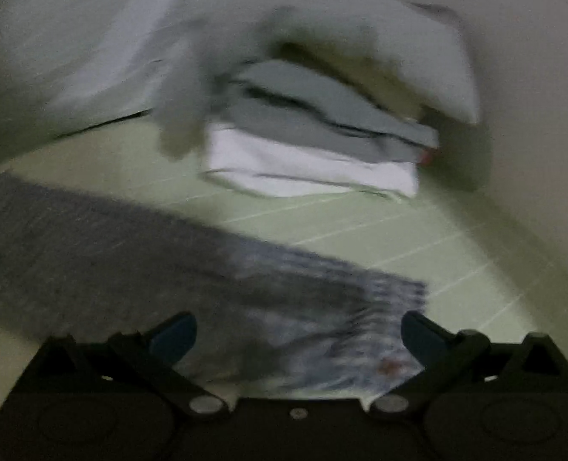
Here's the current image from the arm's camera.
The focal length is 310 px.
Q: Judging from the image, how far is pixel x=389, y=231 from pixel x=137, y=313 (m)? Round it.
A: 0.20 meters.
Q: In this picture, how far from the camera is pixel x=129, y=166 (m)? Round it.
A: 0.31 meters.
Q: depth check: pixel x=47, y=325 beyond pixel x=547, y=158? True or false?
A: False.
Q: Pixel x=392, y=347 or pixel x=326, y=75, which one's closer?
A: Pixel x=392, y=347.
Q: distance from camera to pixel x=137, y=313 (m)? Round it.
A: 0.17 meters.
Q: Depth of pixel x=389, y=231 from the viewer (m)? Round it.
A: 0.26 meters.
